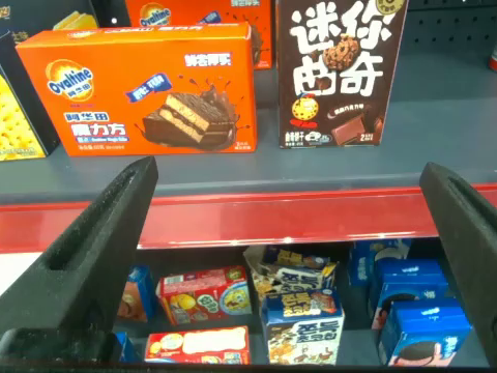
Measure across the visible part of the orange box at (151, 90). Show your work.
Actual size ≈ 15.8 cm
Endpoints: (39, 95), (251, 87)
Size in pixels = sqrt((251 - 39)^2 + (95 - 87)^2) = 212 px
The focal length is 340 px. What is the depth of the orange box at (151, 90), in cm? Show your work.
Depth = focal length * actual size / size in pixels = 340 * 15.8 / 212 = 25.3 cm
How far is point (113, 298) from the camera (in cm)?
9.2
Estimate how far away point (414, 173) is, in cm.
27.1
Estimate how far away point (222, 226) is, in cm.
26.9
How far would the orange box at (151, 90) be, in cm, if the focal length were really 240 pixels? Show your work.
Depth = focal length * actual size / size in pixels = 240 * 15.8 / 212 = 17.9 cm
